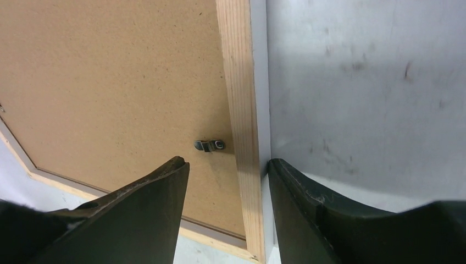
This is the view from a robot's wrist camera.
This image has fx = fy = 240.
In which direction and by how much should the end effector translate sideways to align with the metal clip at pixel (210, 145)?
1.1 centimeters to the left
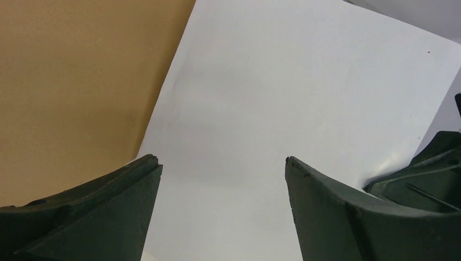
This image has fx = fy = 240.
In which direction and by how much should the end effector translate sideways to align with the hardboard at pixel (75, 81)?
18.8 centimeters to the left
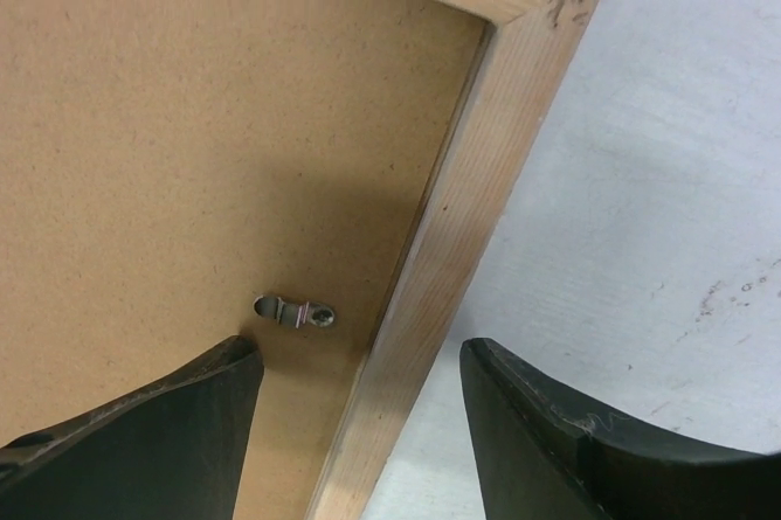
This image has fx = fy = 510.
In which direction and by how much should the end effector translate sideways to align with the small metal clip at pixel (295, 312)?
1.8 centimeters to the left
